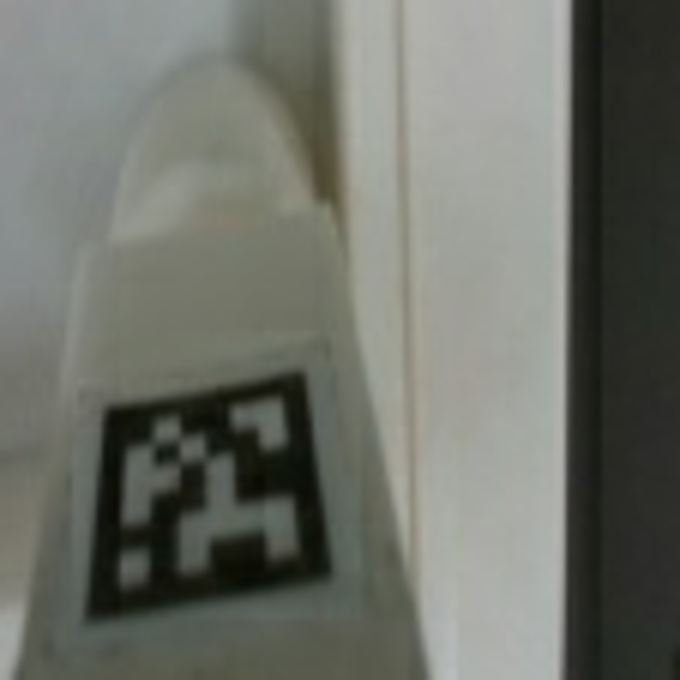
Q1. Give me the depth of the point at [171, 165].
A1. 12.8cm, roughly.

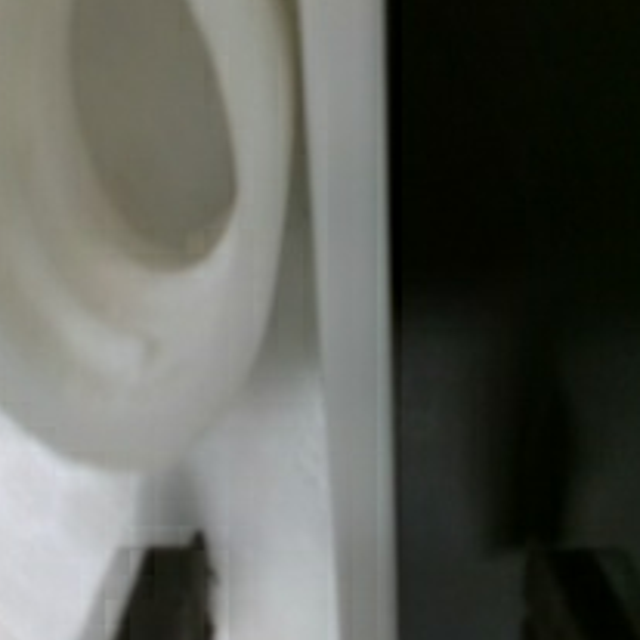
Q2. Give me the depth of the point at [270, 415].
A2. 8.3cm, roughly.

